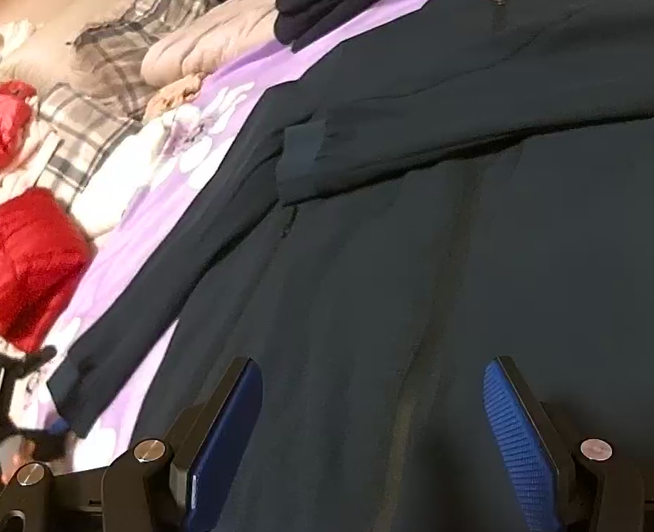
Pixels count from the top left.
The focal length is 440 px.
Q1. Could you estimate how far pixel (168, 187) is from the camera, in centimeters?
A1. ~65.1 cm

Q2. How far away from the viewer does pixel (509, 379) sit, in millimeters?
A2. ~101 mm

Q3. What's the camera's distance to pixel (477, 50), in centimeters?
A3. ~37.0 cm

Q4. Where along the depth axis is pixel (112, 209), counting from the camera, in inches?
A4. ~27.7 in

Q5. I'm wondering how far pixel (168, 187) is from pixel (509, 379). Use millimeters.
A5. ~642 mm

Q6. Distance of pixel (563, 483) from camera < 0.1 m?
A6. Yes

